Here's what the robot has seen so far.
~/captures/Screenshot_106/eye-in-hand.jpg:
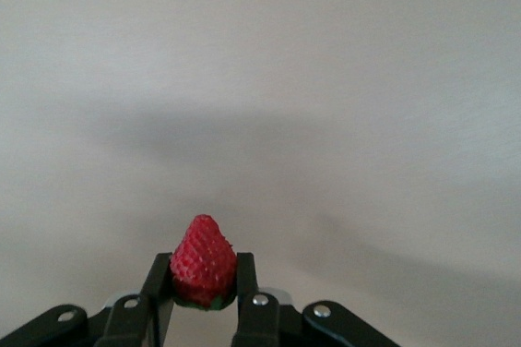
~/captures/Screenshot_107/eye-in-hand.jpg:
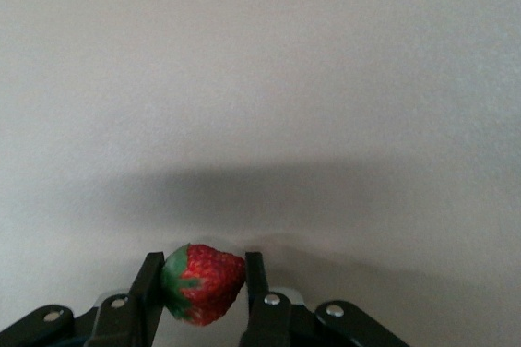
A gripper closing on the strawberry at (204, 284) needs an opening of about 32 mm.
